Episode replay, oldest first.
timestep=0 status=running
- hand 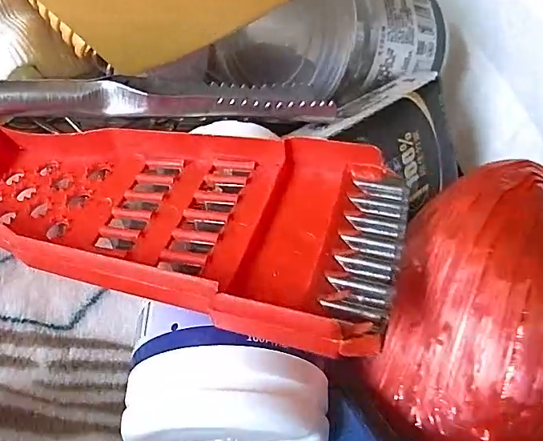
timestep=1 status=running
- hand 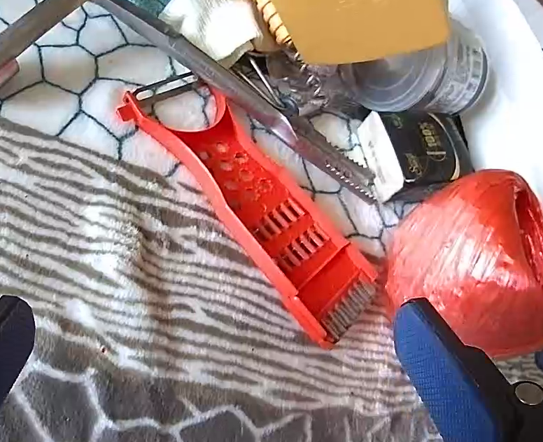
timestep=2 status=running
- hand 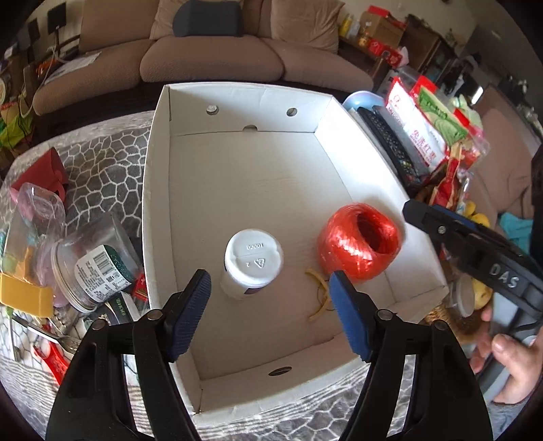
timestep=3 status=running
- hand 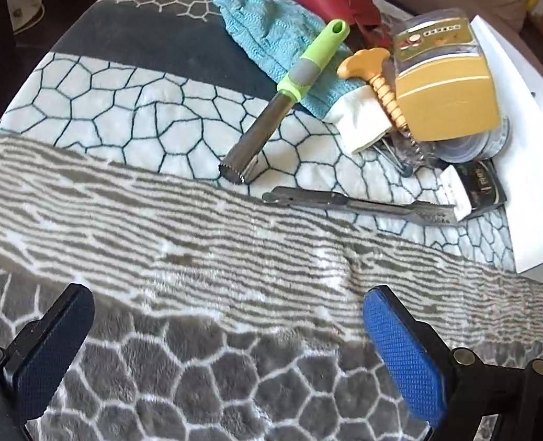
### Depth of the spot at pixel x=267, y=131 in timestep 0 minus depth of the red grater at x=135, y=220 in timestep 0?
2.5cm

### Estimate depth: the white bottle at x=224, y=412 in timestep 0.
9.0cm

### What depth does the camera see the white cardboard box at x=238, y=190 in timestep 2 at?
29.8cm

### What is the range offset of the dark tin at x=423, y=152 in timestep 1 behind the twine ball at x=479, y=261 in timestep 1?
8.1cm

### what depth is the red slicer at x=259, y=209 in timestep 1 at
20.2cm

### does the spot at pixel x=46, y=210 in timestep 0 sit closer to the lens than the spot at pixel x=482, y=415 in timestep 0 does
No

